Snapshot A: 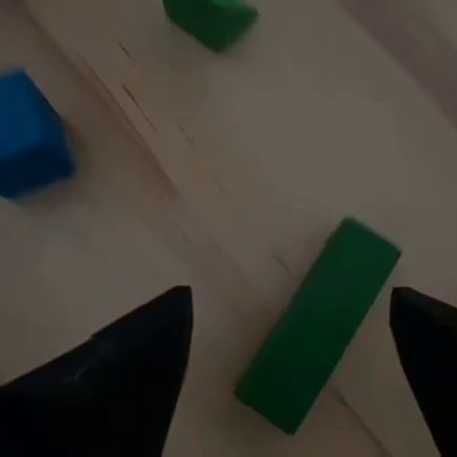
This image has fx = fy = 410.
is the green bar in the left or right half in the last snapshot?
Right.
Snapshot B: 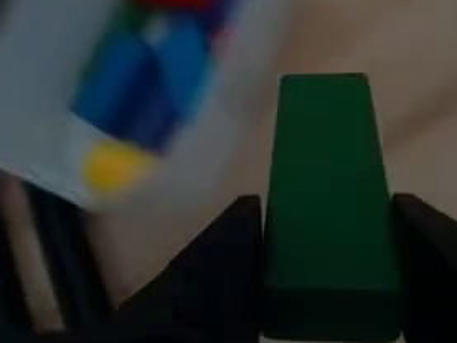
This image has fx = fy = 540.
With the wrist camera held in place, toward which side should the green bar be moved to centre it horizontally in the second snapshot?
Left.
